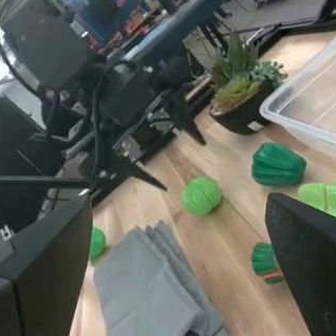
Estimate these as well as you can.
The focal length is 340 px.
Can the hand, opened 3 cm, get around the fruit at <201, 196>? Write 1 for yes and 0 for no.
0
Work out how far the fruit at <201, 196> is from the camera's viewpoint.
Approximately 42.2 cm.
